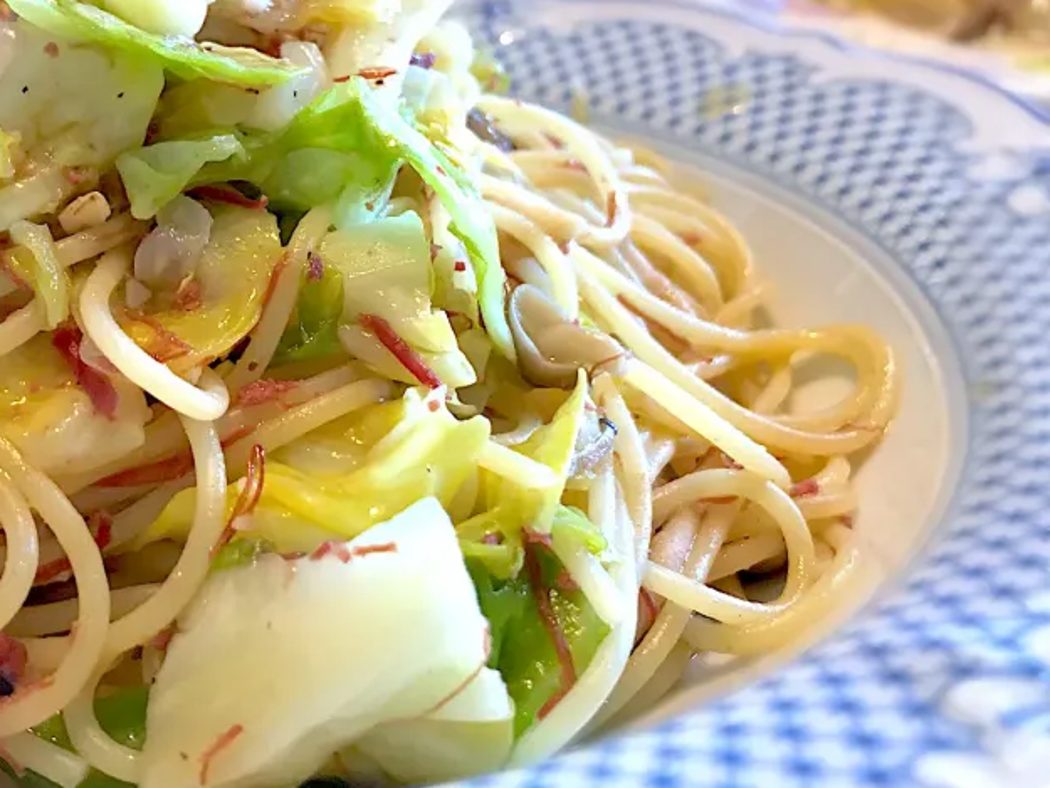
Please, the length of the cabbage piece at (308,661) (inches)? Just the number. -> 1.9
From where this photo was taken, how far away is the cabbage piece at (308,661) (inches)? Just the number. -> 9.8
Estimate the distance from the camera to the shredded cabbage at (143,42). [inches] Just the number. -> 10.9
